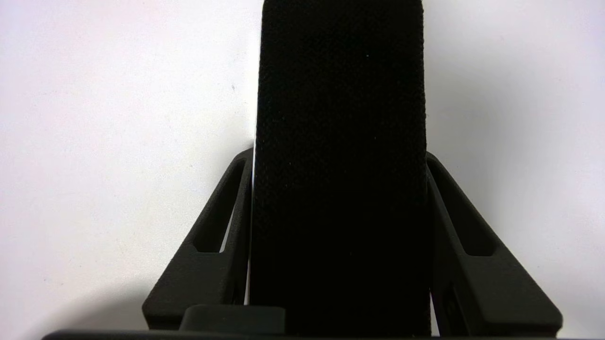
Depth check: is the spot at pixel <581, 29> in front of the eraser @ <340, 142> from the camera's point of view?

No.

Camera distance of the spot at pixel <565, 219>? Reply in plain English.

Relative to the camera, the spot at pixel <565, 219> sits at a depth of 124 millimetres.

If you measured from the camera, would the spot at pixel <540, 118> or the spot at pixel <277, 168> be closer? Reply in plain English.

Between the spot at pixel <540, 118> and the spot at pixel <277, 168>, the one that comes first in depth is the spot at pixel <277, 168>.

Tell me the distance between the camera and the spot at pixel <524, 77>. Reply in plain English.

Seen from the camera, the spot at pixel <524, 77> lies at a depth of 132 millimetres.

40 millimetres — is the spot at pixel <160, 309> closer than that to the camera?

No.

